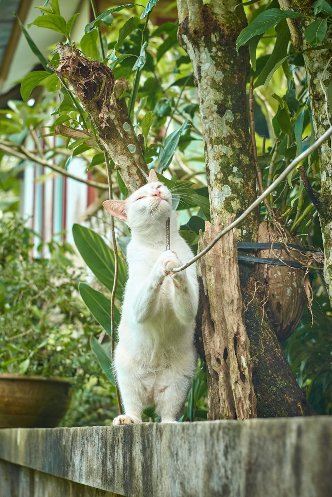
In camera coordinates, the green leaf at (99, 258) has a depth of 1.54 meters.
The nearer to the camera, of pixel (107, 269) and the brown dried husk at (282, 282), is the brown dried husk at (282, 282).
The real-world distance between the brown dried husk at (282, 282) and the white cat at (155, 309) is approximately 0.23 meters.
